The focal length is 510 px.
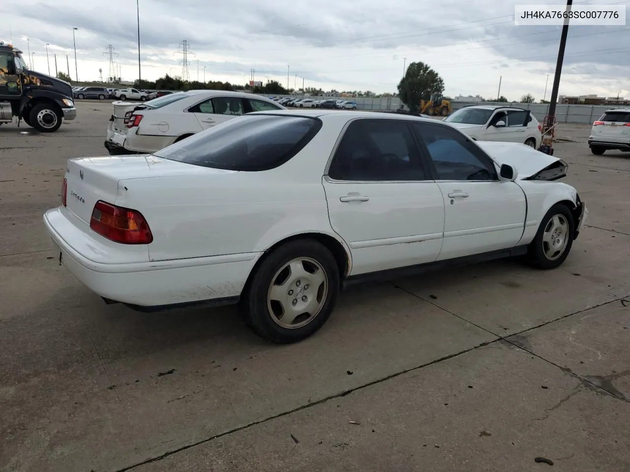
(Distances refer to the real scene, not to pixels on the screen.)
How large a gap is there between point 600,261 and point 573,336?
2.23 metres

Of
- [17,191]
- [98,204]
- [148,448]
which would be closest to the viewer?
[148,448]

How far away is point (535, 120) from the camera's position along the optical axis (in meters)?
14.7

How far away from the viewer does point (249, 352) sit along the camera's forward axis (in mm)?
3275

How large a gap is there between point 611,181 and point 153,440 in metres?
11.7

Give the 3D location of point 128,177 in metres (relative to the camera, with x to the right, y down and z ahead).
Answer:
(-1.04, -0.32, 2.82)

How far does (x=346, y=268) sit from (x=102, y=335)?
1.71 m

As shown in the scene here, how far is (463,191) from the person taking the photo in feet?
13.3

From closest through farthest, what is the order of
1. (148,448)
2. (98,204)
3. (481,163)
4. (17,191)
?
(148,448), (98,204), (481,163), (17,191)

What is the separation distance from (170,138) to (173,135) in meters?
0.10

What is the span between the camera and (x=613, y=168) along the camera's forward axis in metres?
13.8

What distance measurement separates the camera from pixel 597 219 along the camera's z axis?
757 cm

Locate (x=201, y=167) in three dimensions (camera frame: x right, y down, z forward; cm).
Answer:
(-72, -43, 322)

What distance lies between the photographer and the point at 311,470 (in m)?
2.26

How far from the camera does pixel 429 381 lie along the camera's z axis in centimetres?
302

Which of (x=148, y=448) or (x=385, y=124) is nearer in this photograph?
(x=148, y=448)

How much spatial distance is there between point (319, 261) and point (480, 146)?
1.90 m

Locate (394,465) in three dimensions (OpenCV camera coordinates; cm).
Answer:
(36, 105, 231)

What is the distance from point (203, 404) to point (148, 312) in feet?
2.01

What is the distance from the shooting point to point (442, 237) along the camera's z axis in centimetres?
397

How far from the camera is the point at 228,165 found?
10.6ft

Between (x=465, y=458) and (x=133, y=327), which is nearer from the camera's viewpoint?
(x=465, y=458)
